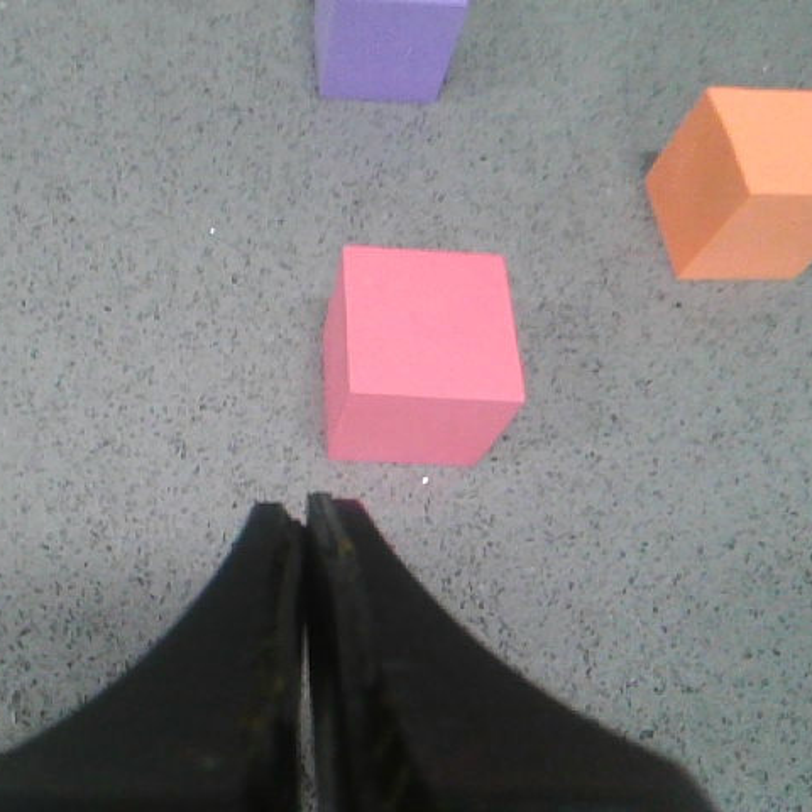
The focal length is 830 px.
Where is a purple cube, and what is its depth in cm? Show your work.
Position in the image: (389, 48)
Endpoints: (315, 51), (454, 51)
Size in pixels = 454 − 315 = 139 px
Actual size ≈ 6.7 cm
Distance from the camera = focal length × actual size ÷ size in pixels = 830 × 6.7 ÷ 139 = 40.0 cm
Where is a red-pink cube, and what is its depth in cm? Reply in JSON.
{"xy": [422, 352], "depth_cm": 28.0}
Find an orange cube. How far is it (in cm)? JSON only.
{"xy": [751, 181], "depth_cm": 33.8}
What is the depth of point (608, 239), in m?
0.394
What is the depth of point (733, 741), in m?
0.289
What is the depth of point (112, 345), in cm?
33.7
